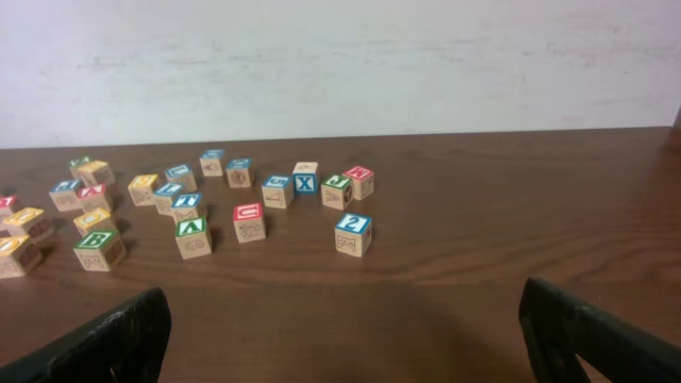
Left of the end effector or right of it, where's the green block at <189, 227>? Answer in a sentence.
The green block at <189, 227> lies to the gripper's left.

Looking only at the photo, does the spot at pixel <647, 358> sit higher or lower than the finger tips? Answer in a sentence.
In the photo, the spot at pixel <647, 358> appears lower than the finger tips.

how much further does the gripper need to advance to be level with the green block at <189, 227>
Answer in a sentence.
Counting only the direction the gripper points, the green block at <189, 227> is ahead of the jaw tips by 23.7 cm.

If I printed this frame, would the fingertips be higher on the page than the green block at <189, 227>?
No.

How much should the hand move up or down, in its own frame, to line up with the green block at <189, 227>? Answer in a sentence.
The up/down move of the end effector in its own frame that lines it up with the green block at <189, 227> is 11.3 cm down.

